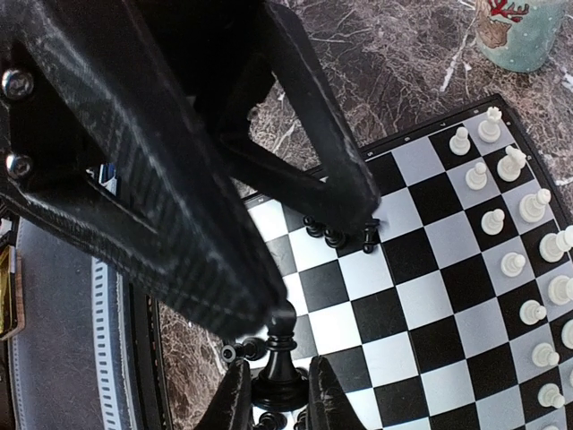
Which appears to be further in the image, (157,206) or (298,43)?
(298,43)

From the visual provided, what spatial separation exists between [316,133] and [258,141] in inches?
8.79

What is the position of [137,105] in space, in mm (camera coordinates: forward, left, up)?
(37, 19, 15)

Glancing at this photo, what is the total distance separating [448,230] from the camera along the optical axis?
7.34 inches

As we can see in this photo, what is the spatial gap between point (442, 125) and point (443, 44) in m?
0.111

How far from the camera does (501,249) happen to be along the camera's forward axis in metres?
0.166

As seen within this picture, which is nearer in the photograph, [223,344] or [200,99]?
[200,99]

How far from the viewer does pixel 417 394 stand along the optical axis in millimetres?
163

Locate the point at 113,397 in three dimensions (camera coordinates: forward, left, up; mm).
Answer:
(285, 196, -215)

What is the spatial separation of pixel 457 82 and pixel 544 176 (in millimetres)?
115

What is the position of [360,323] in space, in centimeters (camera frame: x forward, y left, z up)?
(19.4, -5.5, -7.3)

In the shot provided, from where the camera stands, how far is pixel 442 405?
154mm

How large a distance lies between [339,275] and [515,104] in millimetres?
211

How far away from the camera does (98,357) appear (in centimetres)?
31.1

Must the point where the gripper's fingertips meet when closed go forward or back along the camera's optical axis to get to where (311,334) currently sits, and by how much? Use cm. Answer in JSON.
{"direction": "forward", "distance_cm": 11.3}

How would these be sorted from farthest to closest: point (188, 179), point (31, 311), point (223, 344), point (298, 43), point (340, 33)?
point (31, 311), point (340, 33), point (223, 344), point (298, 43), point (188, 179)

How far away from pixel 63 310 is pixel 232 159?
0.433 meters

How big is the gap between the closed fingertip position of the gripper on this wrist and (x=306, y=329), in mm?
120

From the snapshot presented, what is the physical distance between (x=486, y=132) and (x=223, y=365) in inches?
11.16

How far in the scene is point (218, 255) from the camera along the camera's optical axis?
0.137 ft

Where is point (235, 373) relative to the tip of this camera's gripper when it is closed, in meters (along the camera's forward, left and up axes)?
(-0.015, 0.012, 0.007)

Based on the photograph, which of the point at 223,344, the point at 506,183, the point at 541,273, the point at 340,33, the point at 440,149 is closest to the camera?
the point at 541,273

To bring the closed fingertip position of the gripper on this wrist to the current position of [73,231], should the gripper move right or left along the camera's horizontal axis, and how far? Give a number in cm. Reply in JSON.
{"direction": "left", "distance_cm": 4.6}

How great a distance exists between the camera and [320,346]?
201 millimetres

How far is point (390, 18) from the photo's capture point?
274 mm

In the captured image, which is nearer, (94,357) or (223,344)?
(223,344)

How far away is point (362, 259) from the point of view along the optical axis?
0.207 metres
